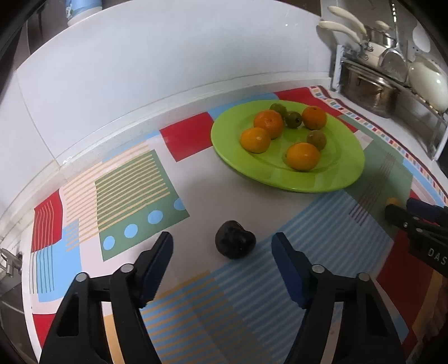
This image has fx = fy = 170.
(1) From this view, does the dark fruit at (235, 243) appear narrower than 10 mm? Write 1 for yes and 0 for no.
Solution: 0
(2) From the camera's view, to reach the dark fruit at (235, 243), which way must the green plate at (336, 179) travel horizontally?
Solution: Left.
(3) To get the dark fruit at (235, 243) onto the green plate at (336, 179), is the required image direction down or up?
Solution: Up.
